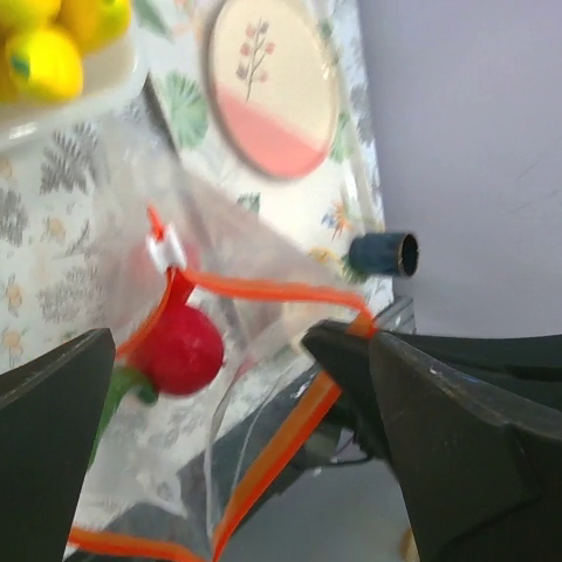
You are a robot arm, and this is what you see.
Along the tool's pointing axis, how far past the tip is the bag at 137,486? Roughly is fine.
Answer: 49 mm.
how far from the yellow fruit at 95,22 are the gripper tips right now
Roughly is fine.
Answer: 177 mm.
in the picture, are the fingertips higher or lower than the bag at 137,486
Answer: Higher.
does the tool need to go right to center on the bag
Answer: Nope.
